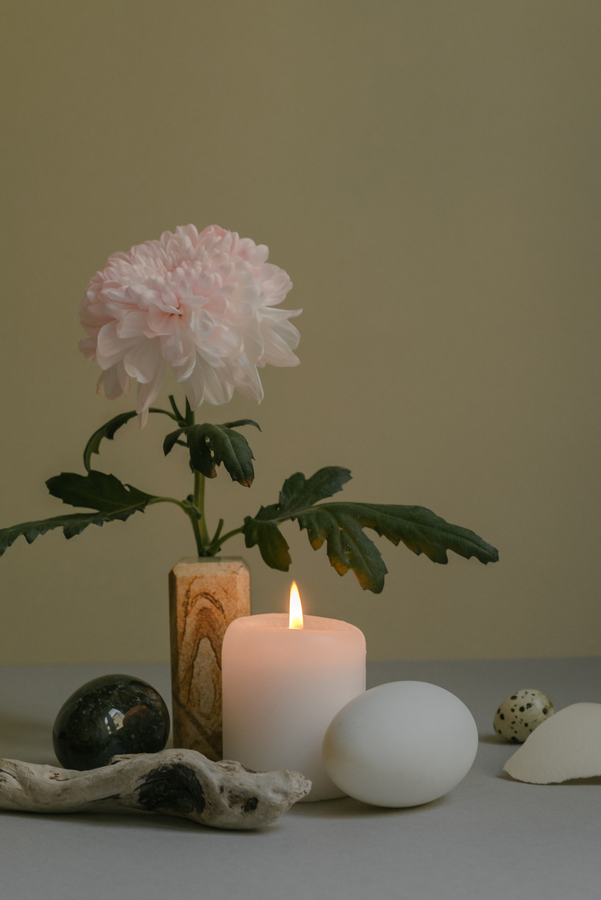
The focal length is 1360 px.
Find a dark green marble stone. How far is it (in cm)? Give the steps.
Position in the image: (110, 722)
Edges: (52, 742), (164, 703)
Size in the image = sqrt((164 - 52)**2 + (742 - 703)**2) = 119 px
Physical size ~ 5.7 cm
Distance = focal length * physical size / size in the image = 1360 * 5.7 / 119 = 65.1 cm
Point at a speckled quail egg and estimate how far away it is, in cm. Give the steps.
Position in the image: (522, 714)
Edges: (497, 734), (546, 696)
Size in the image = sqrt((546 - 497)**2 + (734 - 696)**2) = 62 px
Physical size ~ 3.3 cm
Distance = focal length * physical size / size in the image = 1360 * 3.3 / 62 = 72.4 cm
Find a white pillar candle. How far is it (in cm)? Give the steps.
Position in the image: (289, 691)
Edges: (274, 768), (293, 585)
Size in the image = sqrt((293 - 274)**2 + (768 - 585)**2) = 184 px
Physical size ~ 8.6 cm
Distance = focal length * physical size / size in the image = 1360 * 8.6 / 184 = 63.6 cm
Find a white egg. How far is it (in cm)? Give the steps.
Position in the image: (400, 744)
Edges: (325, 760), (475, 728)
Size in the image = sqrt((475 - 325)**2 + (760 - 728)**2) = 153 px
Physical size ~ 6.9 cm
Distance = focal length * physical size / size in the image = 1360 * 6.9 / 153 = 61.3 cm
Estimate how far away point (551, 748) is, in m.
0.657
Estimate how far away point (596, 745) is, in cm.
64.4
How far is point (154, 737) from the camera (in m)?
0.659
